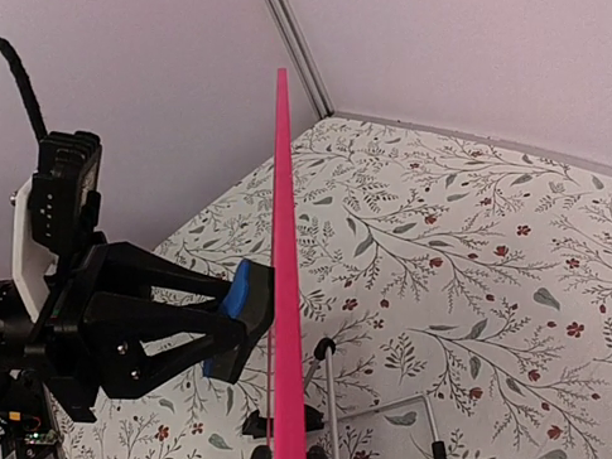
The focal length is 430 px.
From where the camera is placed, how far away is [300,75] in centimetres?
86.0

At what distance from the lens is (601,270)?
0.36 m

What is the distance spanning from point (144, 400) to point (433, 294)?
0.35 meters

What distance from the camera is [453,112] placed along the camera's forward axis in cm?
63.6

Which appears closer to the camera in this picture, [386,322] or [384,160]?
[386,322]

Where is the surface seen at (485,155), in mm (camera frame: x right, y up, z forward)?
(253, 104, 566)

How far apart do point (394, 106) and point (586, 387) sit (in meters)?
0.57

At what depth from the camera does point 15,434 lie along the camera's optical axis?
452 mm

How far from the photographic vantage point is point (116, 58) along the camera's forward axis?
637 millimetres

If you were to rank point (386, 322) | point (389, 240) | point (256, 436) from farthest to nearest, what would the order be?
point (389, 240) > point (386, 322) > point (256, 436)

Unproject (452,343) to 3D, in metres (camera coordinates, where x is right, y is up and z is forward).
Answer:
(0.136, -0.104, 0.373)

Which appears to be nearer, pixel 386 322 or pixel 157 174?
pixel 386 322

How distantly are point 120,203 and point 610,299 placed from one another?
73.4 centimetres

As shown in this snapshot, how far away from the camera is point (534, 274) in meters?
0.39

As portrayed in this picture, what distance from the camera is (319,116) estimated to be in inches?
36.10

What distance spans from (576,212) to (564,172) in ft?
0.26

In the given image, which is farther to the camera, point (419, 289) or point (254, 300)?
point (419, 289)

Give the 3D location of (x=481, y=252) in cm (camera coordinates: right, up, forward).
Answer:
(19.0, -2.4, 44.1)

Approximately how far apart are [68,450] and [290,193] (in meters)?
0.49

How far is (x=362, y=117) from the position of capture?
792 millimetres

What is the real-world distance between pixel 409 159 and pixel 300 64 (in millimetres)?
359

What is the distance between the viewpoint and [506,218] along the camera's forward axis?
1.519ft

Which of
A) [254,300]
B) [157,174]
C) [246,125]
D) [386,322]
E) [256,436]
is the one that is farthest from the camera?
[246,125]
